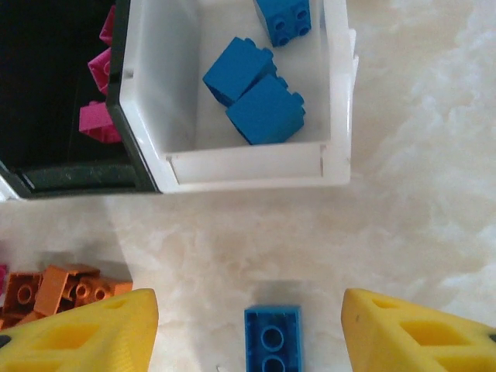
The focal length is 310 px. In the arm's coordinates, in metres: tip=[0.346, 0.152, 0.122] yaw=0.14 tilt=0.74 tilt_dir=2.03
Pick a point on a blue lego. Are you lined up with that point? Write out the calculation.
Blue lego: at (272, 342)
Going straight down, the gripper lands at: (297, 283)
Gap right in the image ~ -0.014 m
Gap up in the image ~ -0.031 m
Image right, in the arm's axes = (cos(yaw), sin(yaw)) = (cos(0.14), sin(0.14)) = (0.990, 0.140)
Image up, in the arm's axes = (-sin(yaw), cos(yaw)) = (-0.140, 0.990)
Move = gap right * image right + gap up * image up = -0.014 * (0.990, 0.140) + (-0.031) * (-0.140, 0.990) = (-0.010, -0.033) m
Target = tip + move = (0.346, 0.152) + (-0.010, -0.033) = (0.336, 0.119) m
Distance to move = sqrt((-0.010)**2 + (-0.033)**2) = 0.034 m
Lined up (within 0.02 m)? 0.034 >= 0.02, so no
